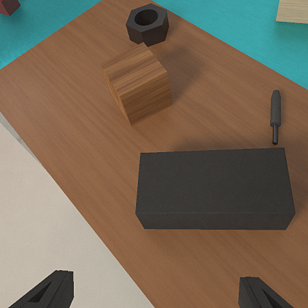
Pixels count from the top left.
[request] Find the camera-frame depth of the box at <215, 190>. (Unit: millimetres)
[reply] 215 millimetres
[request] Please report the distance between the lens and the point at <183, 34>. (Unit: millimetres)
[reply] 344 millimetres
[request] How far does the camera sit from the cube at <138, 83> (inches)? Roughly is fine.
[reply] 10 inches
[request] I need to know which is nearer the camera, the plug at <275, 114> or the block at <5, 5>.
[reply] the plug
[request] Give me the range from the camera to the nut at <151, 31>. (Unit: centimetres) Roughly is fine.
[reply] 33 centimetres
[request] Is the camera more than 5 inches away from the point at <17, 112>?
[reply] yes
